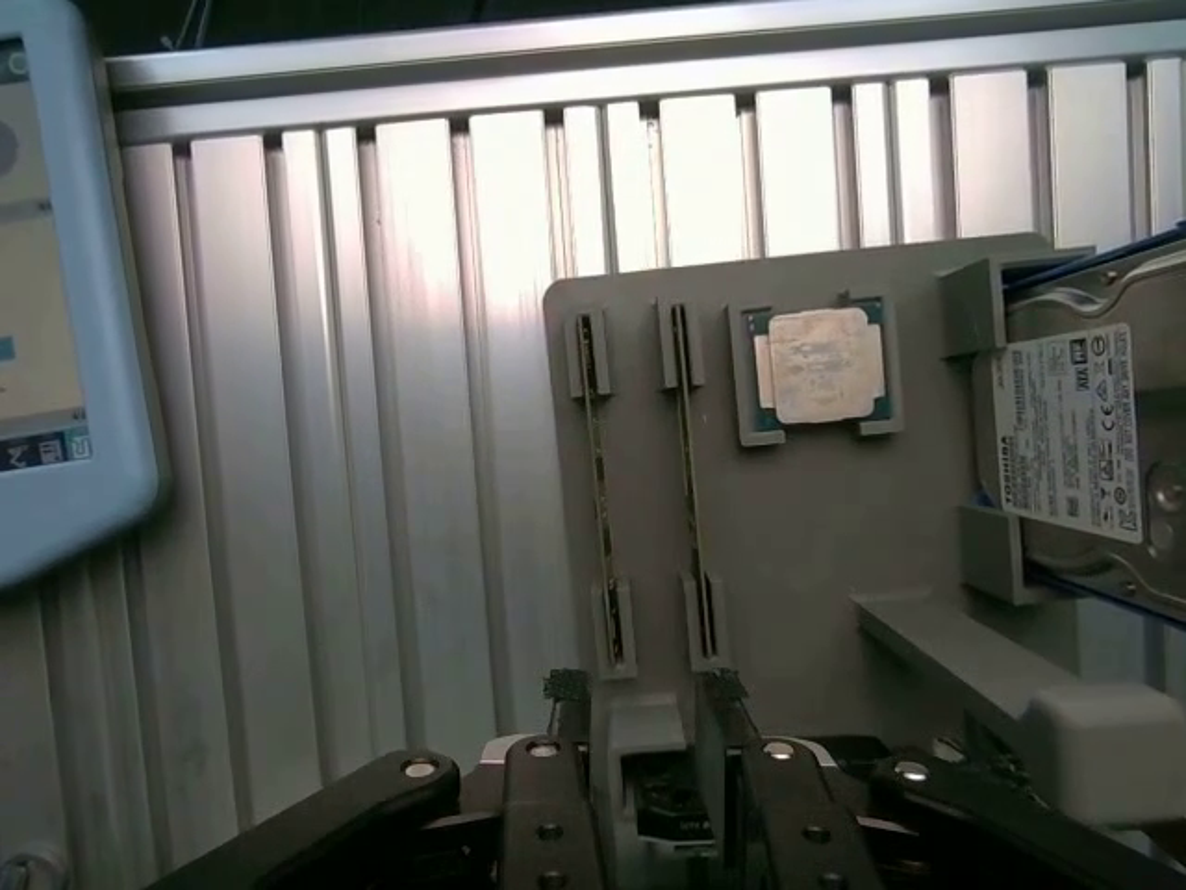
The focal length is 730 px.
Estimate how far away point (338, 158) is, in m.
0.31
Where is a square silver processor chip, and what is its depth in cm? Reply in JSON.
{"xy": [820, 366], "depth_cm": 28.3}
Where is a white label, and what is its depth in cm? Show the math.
Pixel: (1083, 434)
Opposite edges: (1058, 335), (1073, 529)
Span in the image = √((1073 - 1058)² + (529 - 335)²) = 195 px
Physical span ≈ 6.2 cm
Depth = focal length × physical span / span in the image = 730 × 6.2 / 195 = 23.2 cm
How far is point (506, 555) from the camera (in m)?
0.31
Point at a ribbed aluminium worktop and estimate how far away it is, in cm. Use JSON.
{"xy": [373, 408], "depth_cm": 31.0}
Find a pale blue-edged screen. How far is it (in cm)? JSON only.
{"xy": [56, 280], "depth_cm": 28.0}
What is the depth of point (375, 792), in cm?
9.0
